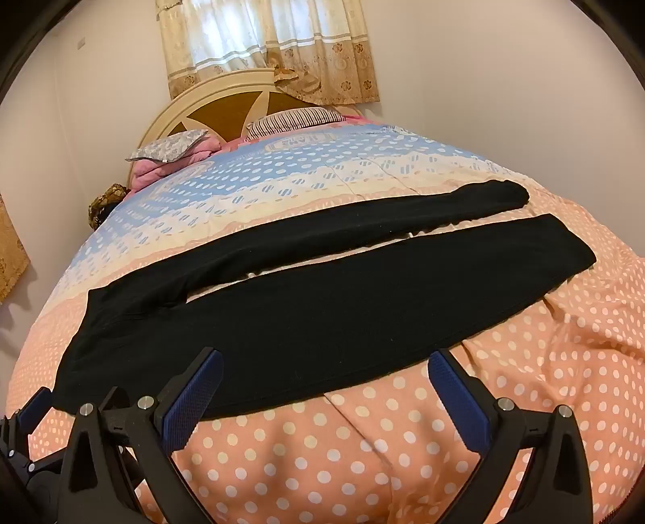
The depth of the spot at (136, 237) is 52cm.
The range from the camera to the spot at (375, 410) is 16cm.
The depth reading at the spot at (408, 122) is 174cm.
